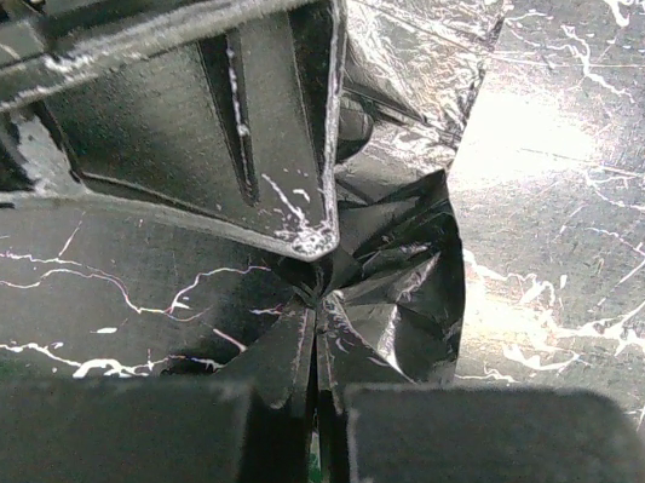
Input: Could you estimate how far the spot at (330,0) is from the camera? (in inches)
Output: 3.6 inches.
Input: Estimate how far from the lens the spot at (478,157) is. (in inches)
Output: 9.0 inches.
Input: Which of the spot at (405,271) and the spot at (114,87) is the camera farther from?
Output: The spot at (405,271).
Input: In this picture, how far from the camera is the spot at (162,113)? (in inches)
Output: 3.7 inches.
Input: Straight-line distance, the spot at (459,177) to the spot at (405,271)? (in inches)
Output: 2.1 inches.
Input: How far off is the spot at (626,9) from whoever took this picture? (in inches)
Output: 8.4 inches.
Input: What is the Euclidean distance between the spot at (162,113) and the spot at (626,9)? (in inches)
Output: 8.8 inches.
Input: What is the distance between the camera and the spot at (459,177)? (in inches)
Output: 9.0 inches.
